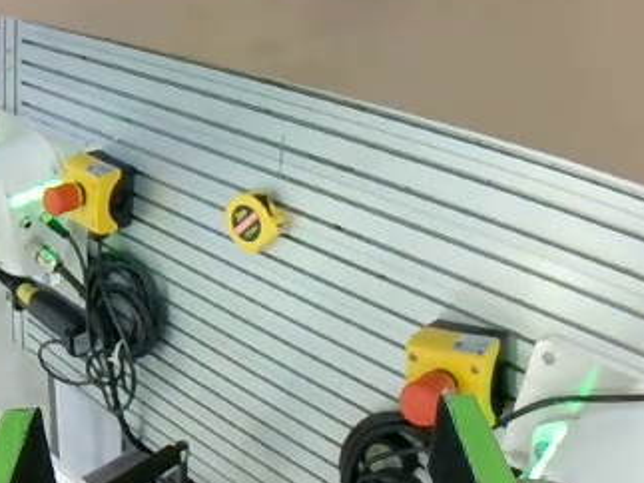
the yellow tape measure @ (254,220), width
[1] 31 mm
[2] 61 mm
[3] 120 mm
[2]
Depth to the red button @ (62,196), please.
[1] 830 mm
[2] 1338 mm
[1]
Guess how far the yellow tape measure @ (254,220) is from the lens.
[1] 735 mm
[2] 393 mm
[1]
